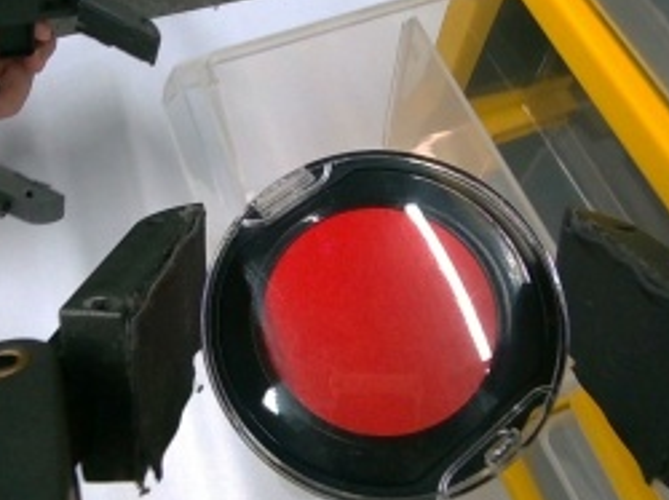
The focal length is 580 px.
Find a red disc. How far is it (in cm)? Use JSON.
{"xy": [381, 303], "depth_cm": 8.3}
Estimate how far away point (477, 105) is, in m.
0.242
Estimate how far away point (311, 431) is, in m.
0.075
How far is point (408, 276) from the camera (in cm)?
8.5
